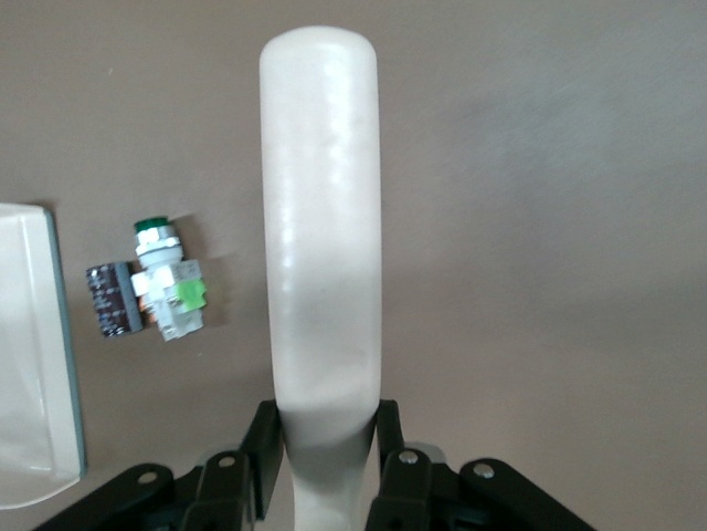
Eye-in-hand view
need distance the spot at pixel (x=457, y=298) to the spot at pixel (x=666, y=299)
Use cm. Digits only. 12.4
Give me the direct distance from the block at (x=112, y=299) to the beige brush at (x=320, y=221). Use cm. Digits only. 23.9
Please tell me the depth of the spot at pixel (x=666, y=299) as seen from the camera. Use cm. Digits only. 25.7
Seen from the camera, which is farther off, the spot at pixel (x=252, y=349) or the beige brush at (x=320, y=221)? spot at pixel (x=252, y=349)
